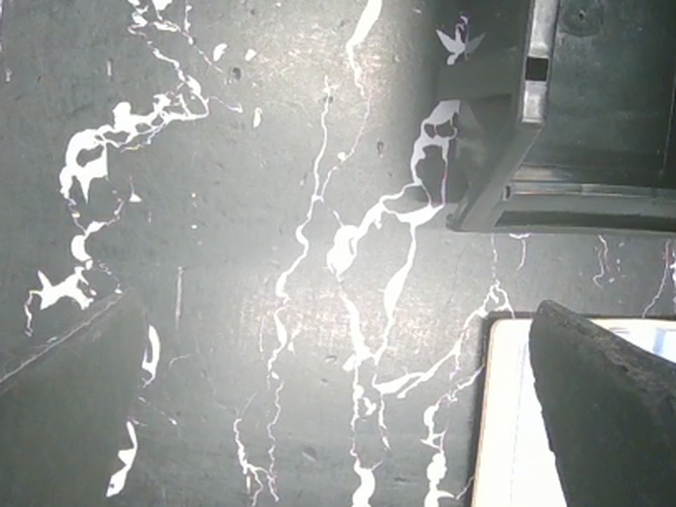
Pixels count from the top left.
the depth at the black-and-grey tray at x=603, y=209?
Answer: 24.6 centimeters.
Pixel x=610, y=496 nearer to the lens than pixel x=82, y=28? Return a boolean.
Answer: True
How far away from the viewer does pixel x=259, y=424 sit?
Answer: 27.7 centimeters.
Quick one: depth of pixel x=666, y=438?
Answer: 8.6 centimeters.
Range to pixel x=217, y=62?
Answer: 24.7 centimeters.
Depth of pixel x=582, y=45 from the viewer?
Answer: 26.9 centimeters.
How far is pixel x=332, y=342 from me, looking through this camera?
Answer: 27.6 centimeters.
